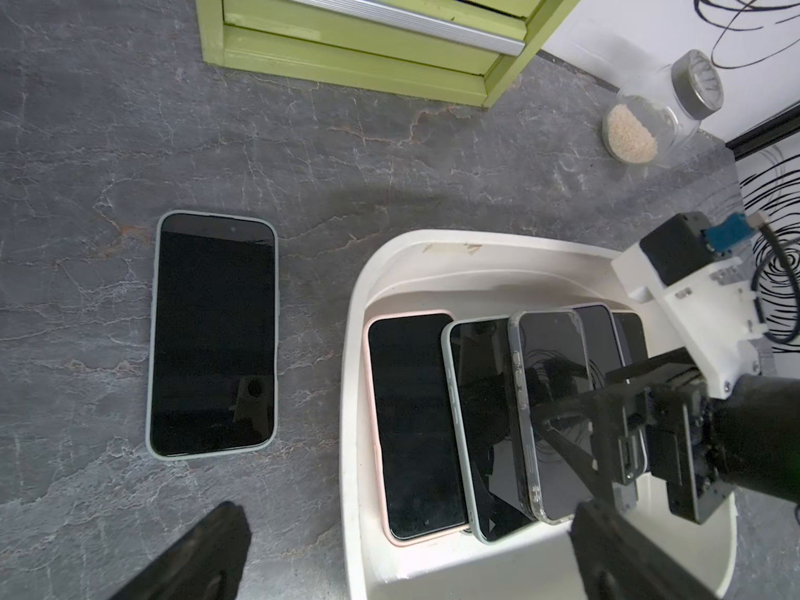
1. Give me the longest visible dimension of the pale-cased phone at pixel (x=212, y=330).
15.1 cm
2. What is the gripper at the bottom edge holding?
Nothing
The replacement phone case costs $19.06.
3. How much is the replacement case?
The replacement case costs $19.06.
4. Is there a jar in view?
Yes, there is
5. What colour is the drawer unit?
Lime green
